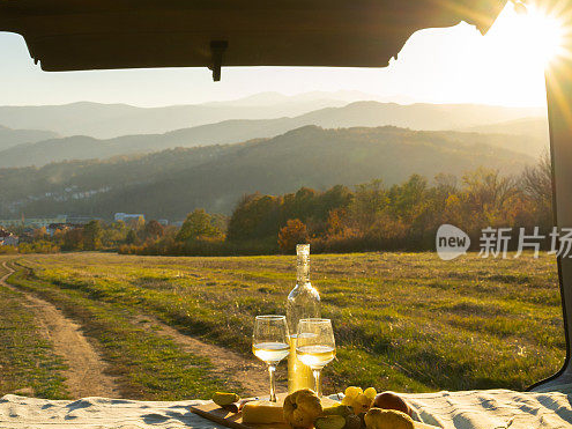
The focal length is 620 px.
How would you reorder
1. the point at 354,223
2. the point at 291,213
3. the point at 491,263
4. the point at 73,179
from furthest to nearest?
1. the point at 73,179
2. the point at 291,213
3. the point at 354,223
4. the point at 491,263

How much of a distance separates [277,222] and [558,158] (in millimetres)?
16169

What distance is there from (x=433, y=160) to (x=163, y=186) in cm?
1133

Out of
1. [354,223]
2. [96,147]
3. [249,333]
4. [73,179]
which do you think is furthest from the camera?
[96,147]

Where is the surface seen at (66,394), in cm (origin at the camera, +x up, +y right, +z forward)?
(-189, -229, 621)

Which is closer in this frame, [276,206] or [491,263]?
[491,263]

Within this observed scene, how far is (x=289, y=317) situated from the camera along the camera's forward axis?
1540mm

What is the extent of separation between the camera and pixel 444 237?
492 inches

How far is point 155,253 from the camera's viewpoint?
611 inches

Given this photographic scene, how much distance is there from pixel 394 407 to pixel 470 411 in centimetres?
28

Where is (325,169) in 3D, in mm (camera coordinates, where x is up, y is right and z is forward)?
(1994, 1717, 27939)

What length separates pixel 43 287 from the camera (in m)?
11.6

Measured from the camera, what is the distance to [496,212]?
14.5 meters

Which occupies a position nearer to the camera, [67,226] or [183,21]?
[183,21]

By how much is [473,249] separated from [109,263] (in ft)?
25.5

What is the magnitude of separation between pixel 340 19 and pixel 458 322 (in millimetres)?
6295

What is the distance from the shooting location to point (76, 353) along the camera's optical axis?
793 centimetres

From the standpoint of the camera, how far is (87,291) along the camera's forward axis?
11.0 meters

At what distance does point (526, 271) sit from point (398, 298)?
5.94 feet

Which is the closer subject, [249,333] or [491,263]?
[249,333]

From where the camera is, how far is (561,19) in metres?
2.41

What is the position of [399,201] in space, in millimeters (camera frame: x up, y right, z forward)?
(341, 3145, 17691)

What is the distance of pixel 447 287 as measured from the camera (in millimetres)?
9638
